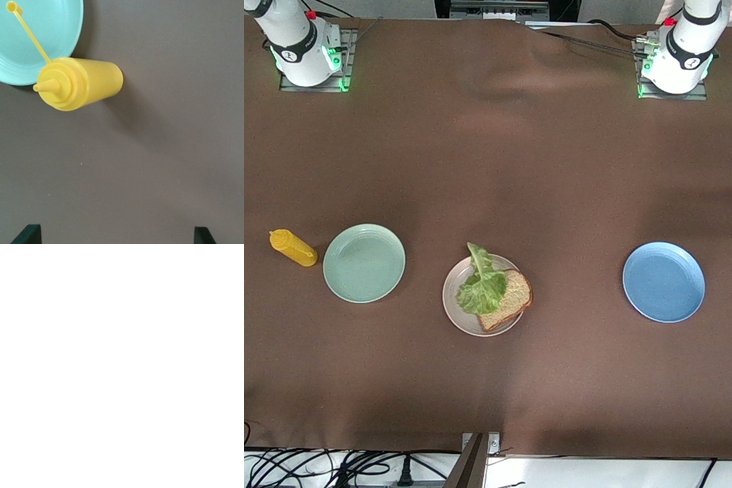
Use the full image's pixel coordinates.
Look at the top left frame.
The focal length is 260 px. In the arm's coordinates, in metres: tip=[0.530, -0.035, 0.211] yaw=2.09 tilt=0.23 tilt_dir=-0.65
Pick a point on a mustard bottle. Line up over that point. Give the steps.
Mustard bottle: at (79, 84)
Going straight down, the gripper lands at: (159, 149)
Gap right in the image ≈ -0.052 m
Gap up in the image ≈ 0.092 m
Image right, in the arm's axes = (cos(yaw), sin(yaw)) = (cos(2.09), sin(2.09)) = (-0.496, 0.868)
Image up, in the arm's axes = (-sin(yaw), cos(yaw)) = (-0.868, -0.496)
Move = gap right * image right + gap up * image up = -0.052 * (-0.496, 0.868) + 0.092 * (-0.868, -0.496) = (-0.054, -0.091) m
Target = tip + move = (0.530, -0.035) + (-0.054, -0.091) = (0.476, -0.126) m
Distance to move = sqrt((-0.054)^2 + (-0.091)^2) = 0.106 m
Lined up to begin with (within 0.02 m)? 0.106 >= 0.02, so no
